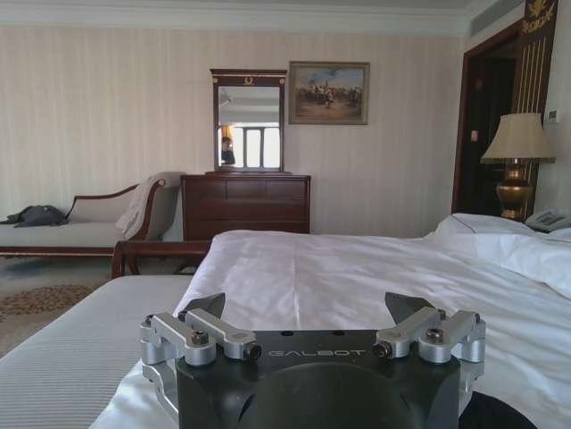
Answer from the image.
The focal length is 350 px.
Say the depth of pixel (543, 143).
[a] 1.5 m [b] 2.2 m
[b]

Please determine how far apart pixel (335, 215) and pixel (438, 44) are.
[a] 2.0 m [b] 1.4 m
[a]

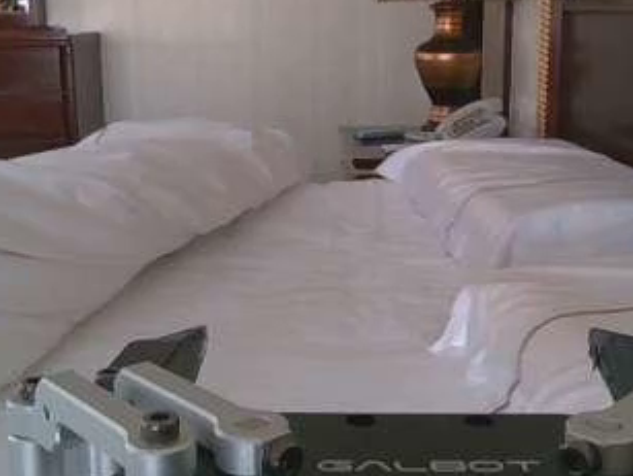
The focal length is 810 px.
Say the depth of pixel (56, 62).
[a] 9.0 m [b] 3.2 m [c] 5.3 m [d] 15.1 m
[b]

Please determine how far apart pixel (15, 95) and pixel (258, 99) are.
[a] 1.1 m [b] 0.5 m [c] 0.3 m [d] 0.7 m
[a]

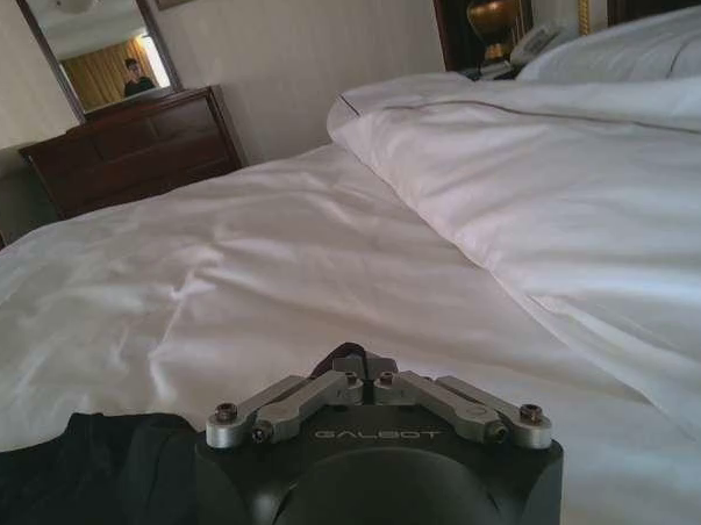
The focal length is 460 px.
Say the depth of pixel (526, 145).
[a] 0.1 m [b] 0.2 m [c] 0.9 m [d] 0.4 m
[d]

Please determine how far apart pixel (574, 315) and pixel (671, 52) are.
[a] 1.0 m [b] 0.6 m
[a]

